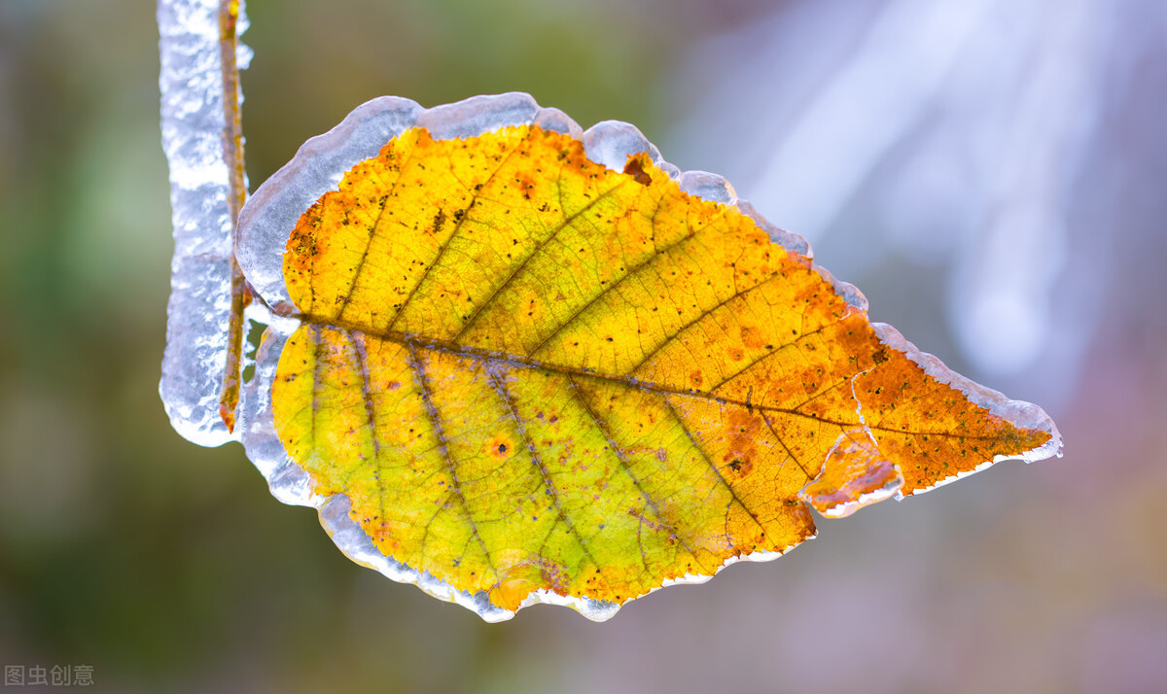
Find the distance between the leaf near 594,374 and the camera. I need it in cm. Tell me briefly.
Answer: Estimated at 7.6 cm.
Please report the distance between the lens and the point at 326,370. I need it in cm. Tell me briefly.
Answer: Its depth is about 7.7 cm.
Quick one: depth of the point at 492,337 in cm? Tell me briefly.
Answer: Estimated at 7.6 cm.
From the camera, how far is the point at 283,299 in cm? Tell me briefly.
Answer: It's roughly 7.6 cm from the lens.
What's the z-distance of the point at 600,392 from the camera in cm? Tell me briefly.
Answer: About 7.6 cm from the camera.
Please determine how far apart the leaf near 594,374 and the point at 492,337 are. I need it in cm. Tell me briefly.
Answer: They're about 0.9 cm apart.
